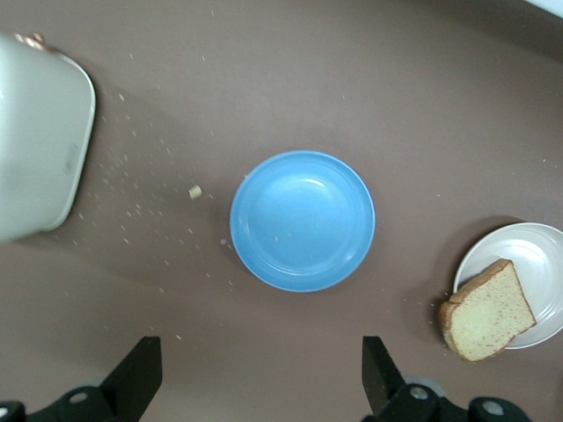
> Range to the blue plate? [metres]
Maybe 0.483 m.
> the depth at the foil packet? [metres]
I can't find the foil packet in this picture.
